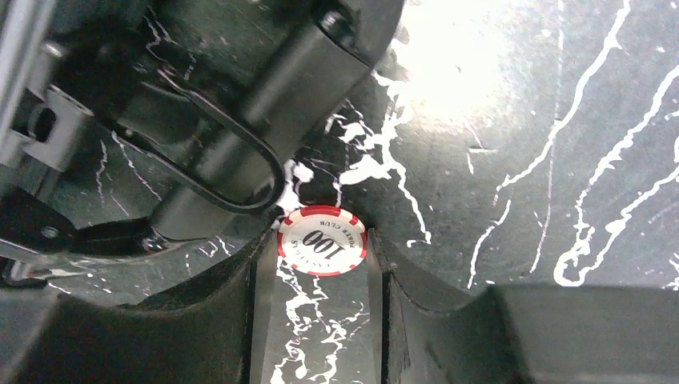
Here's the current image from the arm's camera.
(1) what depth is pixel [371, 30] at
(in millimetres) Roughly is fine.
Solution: Around 84 millimeters.
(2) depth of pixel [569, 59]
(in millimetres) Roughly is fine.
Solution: Around 107 millimeters.
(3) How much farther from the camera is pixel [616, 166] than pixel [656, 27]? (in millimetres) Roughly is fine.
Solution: Around 28 millimeters.
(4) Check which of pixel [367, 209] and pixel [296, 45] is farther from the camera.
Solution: Pixel [367, 209].
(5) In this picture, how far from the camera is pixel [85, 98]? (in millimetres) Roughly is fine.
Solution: Around 65 millimeters.
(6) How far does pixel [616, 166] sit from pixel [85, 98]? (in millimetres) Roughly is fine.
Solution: Around 166 millimeters.
